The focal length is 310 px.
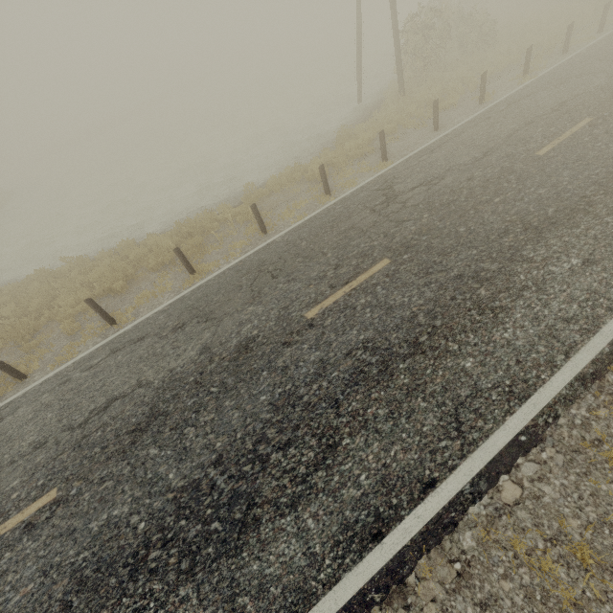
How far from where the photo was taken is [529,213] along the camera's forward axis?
6.46 metres

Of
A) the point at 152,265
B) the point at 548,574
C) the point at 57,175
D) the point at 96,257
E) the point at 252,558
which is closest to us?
the point at 548,574

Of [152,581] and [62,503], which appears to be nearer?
[152,581]

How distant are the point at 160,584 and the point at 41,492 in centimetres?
299

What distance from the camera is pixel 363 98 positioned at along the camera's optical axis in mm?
18766

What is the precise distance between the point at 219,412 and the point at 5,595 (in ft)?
11.7

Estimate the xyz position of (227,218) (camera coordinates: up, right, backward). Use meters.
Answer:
(3.26, -2.94, -11.40)

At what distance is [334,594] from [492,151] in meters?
10.4

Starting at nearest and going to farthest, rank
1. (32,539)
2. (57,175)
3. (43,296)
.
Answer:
(32,539), (43,296), (57,175)

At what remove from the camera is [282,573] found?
3562mm

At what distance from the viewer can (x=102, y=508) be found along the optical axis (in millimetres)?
4664

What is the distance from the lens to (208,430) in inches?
199

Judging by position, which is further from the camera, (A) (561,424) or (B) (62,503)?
(B) (62,503)

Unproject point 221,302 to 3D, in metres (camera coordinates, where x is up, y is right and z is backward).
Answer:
(0.11, -2.08, -7.51)

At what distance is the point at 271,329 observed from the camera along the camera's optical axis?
6.29 metres

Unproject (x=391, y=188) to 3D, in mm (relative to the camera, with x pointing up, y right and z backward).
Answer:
(3473, 2489, -9000)

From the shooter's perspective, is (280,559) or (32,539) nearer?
(280,559)

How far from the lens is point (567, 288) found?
503 cm

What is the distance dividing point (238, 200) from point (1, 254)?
16.5m

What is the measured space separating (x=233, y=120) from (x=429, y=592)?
3220 cm

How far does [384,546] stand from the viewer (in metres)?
3.49
